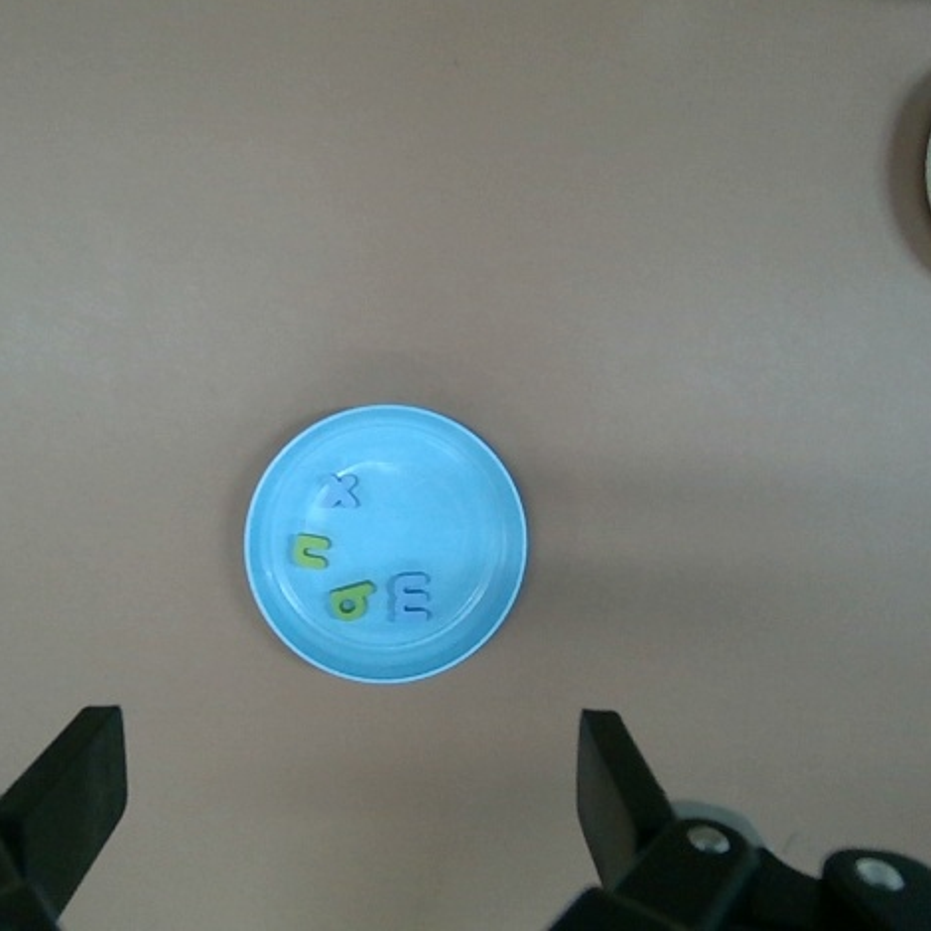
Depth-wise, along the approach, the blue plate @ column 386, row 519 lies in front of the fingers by 40.0 centimetres.
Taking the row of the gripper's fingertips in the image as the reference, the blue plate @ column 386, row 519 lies above it.
